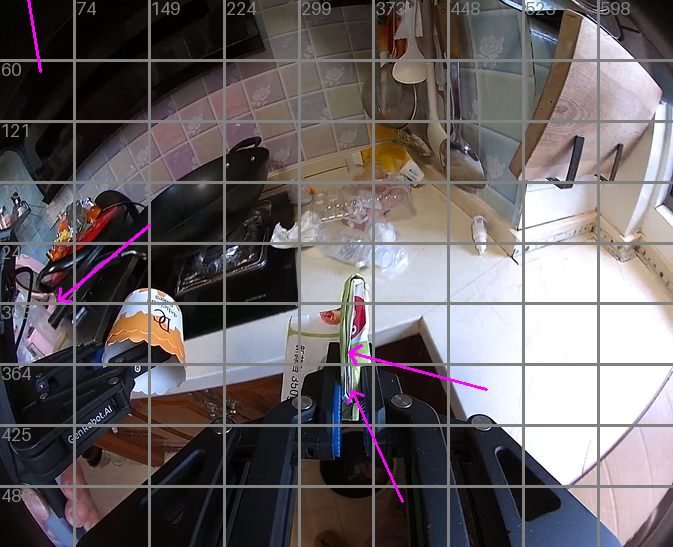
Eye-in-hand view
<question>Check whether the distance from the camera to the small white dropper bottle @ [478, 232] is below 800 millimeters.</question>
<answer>Yes</answer>
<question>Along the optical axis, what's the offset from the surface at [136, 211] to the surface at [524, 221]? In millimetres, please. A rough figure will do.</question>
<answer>Approximately -365 millimeters</answer>
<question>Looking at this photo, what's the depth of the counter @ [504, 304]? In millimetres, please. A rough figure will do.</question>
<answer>Approximately 324 millimeters</answer>
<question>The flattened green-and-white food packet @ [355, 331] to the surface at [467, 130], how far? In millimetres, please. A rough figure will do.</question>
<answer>Approximately 441 millimeters</answer>
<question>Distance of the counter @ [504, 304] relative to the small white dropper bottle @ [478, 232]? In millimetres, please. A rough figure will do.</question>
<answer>Approximately 142 millimeters</answer>
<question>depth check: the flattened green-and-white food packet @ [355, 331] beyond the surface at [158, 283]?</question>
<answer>No</answer>
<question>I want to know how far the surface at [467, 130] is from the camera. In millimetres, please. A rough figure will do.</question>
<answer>Approximately 361 millimeters</answer>
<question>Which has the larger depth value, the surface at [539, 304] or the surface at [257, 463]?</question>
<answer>The surface at [539, 304]</answer>
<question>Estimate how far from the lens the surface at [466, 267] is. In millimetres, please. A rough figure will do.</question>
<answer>Approximately 386 millimeters</answer>
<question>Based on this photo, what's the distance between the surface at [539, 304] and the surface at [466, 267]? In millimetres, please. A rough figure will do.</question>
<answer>Approximately 136 millimeters</answer>
